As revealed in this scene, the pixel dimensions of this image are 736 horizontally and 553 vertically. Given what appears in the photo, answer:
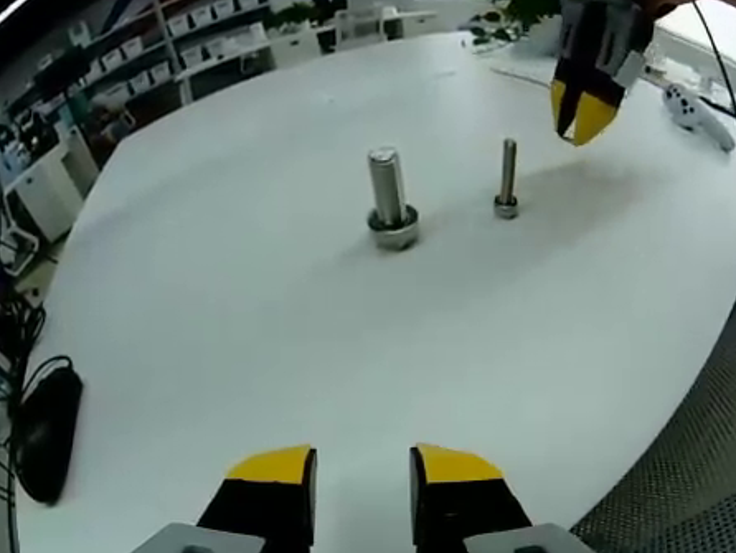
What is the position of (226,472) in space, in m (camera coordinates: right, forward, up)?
(-0.074, 0.153, -0.103)

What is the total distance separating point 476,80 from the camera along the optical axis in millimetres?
542

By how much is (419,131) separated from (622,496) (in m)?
0.403

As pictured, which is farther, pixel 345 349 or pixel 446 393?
pixel 345 349

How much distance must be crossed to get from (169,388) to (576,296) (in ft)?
0.887

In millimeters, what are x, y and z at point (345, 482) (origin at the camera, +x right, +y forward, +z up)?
(-10, 143, -96)

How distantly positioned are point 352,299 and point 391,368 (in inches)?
2.25

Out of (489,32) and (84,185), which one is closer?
(489,32)

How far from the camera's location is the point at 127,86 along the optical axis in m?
3.785

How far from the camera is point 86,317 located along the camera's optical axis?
0.263 meters

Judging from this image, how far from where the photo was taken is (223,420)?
174mm

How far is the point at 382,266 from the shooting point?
0.783 feet

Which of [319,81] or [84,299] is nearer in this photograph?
[84,299]

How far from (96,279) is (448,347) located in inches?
14.54

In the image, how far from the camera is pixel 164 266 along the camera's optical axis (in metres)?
0.290

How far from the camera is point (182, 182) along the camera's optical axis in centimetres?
42.4

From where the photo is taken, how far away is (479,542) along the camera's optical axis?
0.054 metres
